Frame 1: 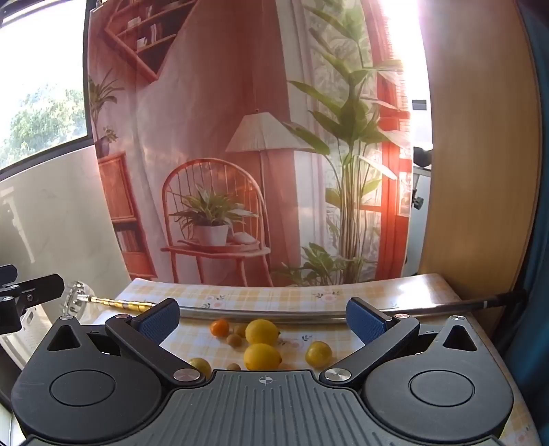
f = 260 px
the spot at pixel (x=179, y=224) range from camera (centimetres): 97.9
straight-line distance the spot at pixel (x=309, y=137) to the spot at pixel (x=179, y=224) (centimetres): 58.6
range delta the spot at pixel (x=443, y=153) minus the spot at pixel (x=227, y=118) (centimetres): -25.7
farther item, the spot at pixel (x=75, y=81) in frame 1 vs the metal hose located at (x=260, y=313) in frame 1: spot at pixel (x=75, y=81) in frame 1
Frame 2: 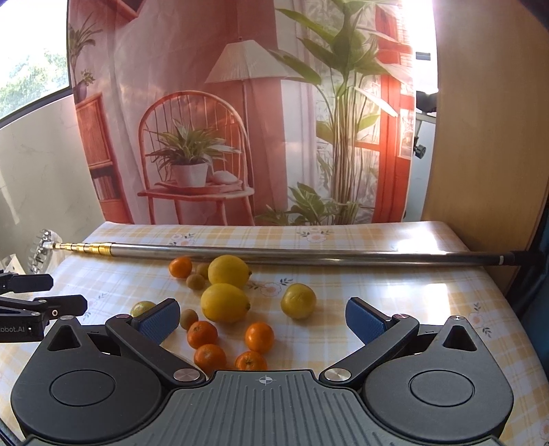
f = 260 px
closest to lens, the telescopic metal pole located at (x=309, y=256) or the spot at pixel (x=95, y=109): telescopic metal pole located at (x=309, y=256)
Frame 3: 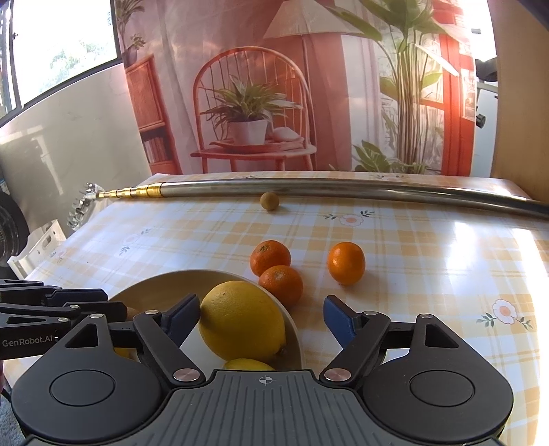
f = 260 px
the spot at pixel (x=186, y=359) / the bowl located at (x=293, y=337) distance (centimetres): 10.4
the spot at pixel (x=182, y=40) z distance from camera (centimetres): 65.0
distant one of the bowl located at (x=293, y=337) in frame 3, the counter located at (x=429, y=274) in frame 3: counter
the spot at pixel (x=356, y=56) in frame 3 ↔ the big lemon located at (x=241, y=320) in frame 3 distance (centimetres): 72.2
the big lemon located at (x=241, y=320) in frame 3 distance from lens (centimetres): 13.0
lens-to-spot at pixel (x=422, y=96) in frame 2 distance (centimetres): 65.1
